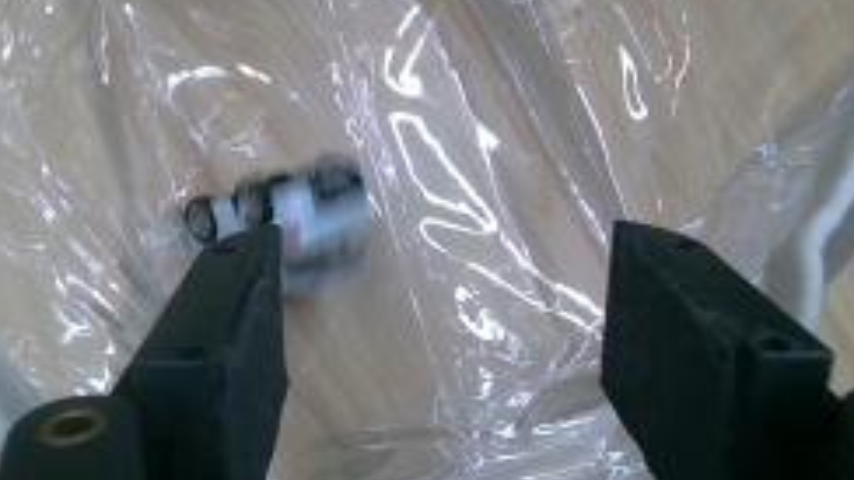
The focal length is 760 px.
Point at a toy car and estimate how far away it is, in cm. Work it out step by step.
Location: (309, 201)
Opposite edges: (267, 180), (302, 294)
Span in pixels = √((302 - 267)² + (294 - 180)²) = 119 px
Physical span ≈ 4.4 cm
Depth = focal length × physical span / span in pixels = 760 × 4.4 / 119 = 28.1 cm
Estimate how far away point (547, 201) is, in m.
0.32
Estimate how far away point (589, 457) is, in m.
0.29
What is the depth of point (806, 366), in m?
0.07
